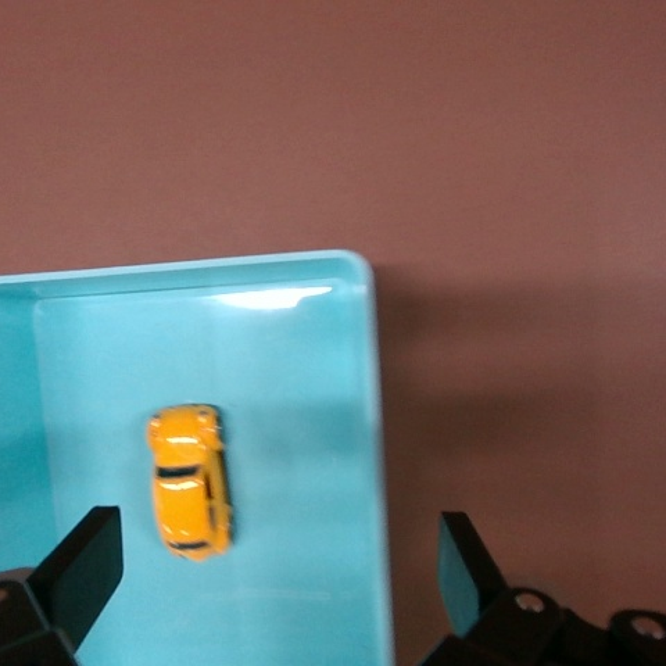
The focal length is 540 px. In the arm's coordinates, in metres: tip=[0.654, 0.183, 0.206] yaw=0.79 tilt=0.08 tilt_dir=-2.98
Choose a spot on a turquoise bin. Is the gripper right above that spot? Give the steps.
Turquoise bin: at (40, 373)
Where the gripper would land: (321, 416)
Offset right in the picture ≈ -0.202 m
Offset up in the picture ≈ 0.032 m
Picture right, in the arm's axes = (cos(yaw), sin(yaw)) = (cos(0.79), sin(0.79)) = (0.704, 0.710)
Picture up, in the arm's axes = (-sin(yaw), cos(yaw)) = (-0.710, 0.704)
Move = offset right × picture right + offset up × picture up = -0.202 × (0.704, 0.710) + 0.032 × (-0.710, 0.704) = (-0.165, -0.121) m
New position = tip + move = (0.654, 0.183) + (-0.165, -0.121) = (0.489, 0.062) m
Length of the move = √((-0.165)² + (-0.121)²) = 0.205 m
Lined up (within 0.02 m)? 0.205 ≥ 0.02, so no
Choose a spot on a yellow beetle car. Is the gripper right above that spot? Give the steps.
Yellow beetle car: at (192, 507)
Where the gripper would land: (321, 416)
Offset right in the picture ≈ -0.081 m
Offset up in the picture ≈ -0.049 m
Picture right, in the arm's axes = (cos(yaw), sin(yaw)) = (cos(0.79), sin(0.79)) = (0.704, 0.710)
Picture up, in the arm's axes = (-sin(yaw), cos(yaw)) = (-0.710, 0.704)
Move = offset right × picture right + offset up × picture up = -0.081 × (0.704, 0.710) + (-0.049) × (-0.710, 0.704) = (-0.022, -0.092) m
New position = tip + move = (0.654, 0.183) + (-0.022, -0.092) = (0.632, 0.091) m
Length of the move = √((-0.022)² + (-0.092)²) = 0.095 m
Lined up (within 0.02 m)? 0.095 ≥ 0.02, so no
